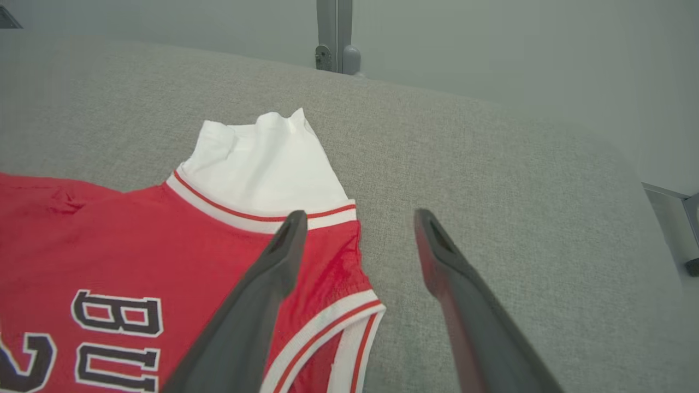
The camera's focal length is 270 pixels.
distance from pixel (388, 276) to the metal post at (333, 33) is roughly 51 centimeters
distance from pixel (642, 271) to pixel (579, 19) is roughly 41 centimeters
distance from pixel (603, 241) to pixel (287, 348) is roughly 28 centimeters
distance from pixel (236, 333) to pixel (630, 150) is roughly 86 centimeters
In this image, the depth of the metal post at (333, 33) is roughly 53 centimeters.
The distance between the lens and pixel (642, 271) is 22 centimeters.
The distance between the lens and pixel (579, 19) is 41 centimeters.
